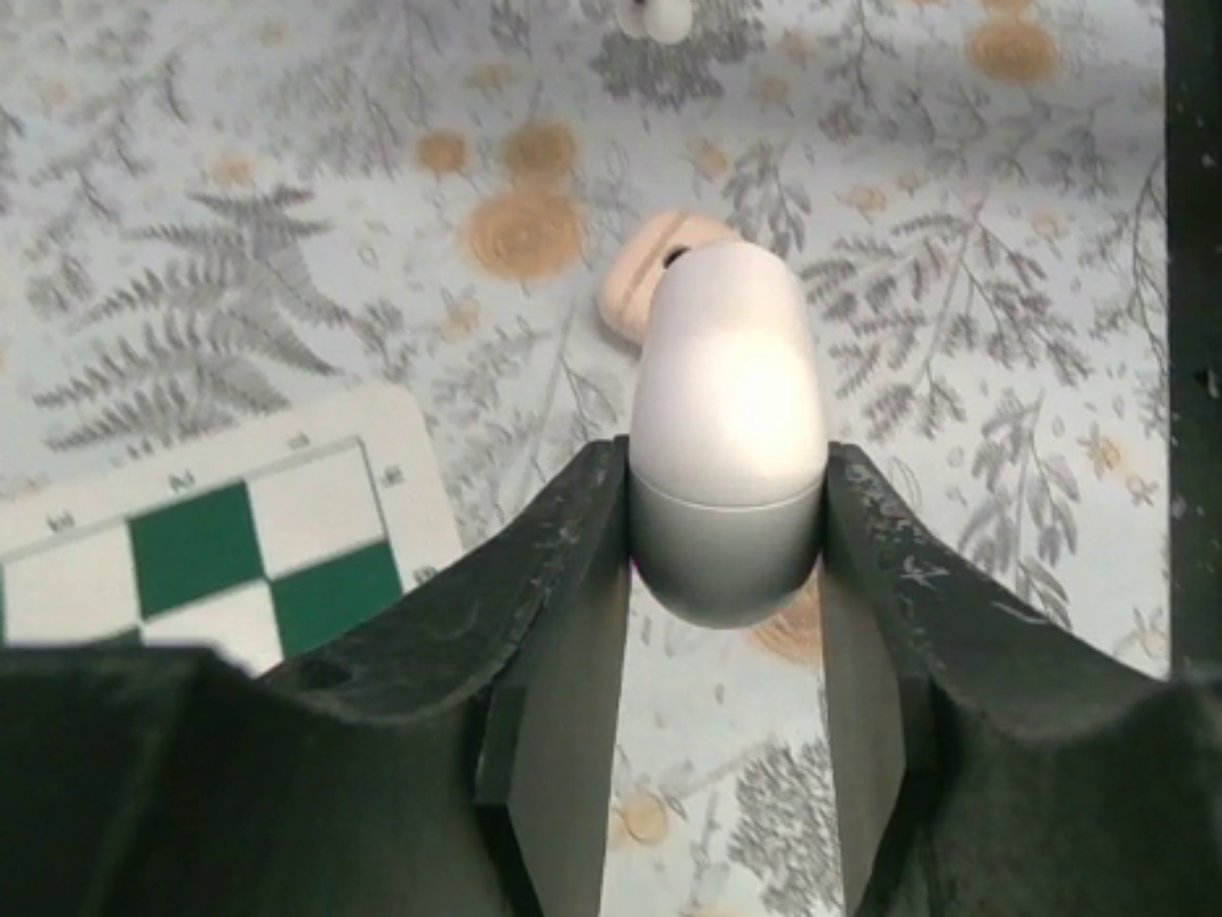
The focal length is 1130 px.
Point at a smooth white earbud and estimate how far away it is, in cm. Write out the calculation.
Position in the image: (729, 406)
Edge pixels: (630, 434), (826, 434)
Size in pixels = 826 - 630 = 196 px
Actual size ≈ 2.3 cm
Depth = focal length · actual size / size in pixels = 1130 · 2.3 / 196 = 13.3 cm
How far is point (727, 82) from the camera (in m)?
0.466
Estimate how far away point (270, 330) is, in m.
0.393
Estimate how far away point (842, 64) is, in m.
0.472
